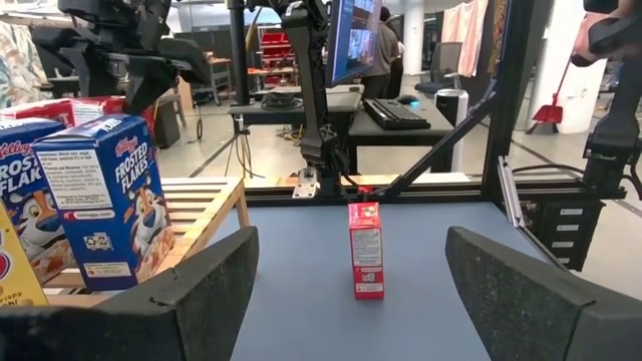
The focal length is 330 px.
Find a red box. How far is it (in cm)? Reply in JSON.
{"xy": [366, 246], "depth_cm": 41.9}
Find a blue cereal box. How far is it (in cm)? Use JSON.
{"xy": [96, 158], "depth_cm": 20.6}
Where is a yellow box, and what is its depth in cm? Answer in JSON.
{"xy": [21, 291], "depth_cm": 17.5}
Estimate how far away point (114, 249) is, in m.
0.231
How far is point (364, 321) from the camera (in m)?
0.421
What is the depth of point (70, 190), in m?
0.213
